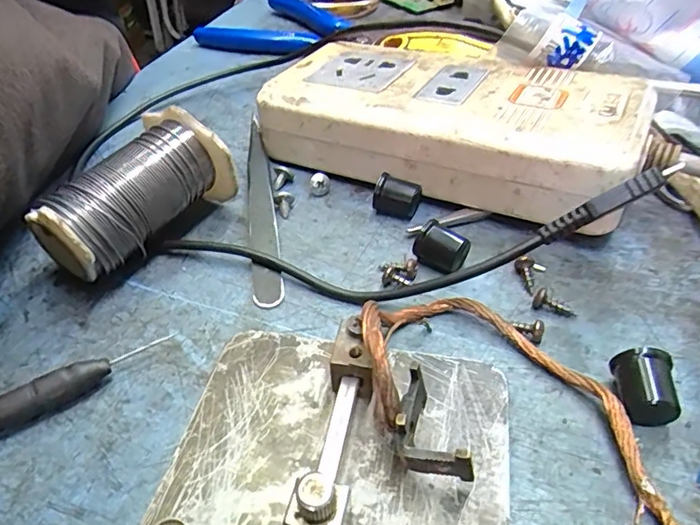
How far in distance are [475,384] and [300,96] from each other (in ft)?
0.43

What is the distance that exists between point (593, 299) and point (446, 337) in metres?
0.05

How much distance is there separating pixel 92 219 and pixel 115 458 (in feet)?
0.24

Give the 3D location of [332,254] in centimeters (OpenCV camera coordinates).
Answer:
(-0.6, -0.3, 19.0)

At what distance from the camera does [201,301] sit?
174 millimetres

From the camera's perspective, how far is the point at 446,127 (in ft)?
0.60

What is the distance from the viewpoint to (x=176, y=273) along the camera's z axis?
18.5 centimetres

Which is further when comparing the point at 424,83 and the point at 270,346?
the point at 424,83

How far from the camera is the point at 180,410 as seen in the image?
0.474 feet

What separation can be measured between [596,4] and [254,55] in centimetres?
19.6

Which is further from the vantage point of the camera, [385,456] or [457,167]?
[457,167]

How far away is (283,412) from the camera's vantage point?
0.14 meters

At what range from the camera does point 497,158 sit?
17.8 cm

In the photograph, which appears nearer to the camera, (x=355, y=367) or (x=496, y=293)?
(x=355, y=367)

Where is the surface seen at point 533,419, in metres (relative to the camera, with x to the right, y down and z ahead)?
(0.048, 0.041, 0.138)

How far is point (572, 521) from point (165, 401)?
0.349 ft

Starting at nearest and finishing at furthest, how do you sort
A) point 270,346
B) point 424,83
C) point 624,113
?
point 270,346
point 624,113
point 424,83

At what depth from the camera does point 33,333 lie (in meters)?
0.17

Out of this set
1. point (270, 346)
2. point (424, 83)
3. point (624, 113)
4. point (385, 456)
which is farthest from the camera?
point (424, 83)

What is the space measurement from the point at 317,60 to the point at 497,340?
14.8 centimetres

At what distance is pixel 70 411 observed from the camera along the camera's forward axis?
145 millimetres

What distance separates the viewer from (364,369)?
0.430ft

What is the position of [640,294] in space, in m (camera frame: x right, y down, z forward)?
(0.092, 0.010, 0.168)
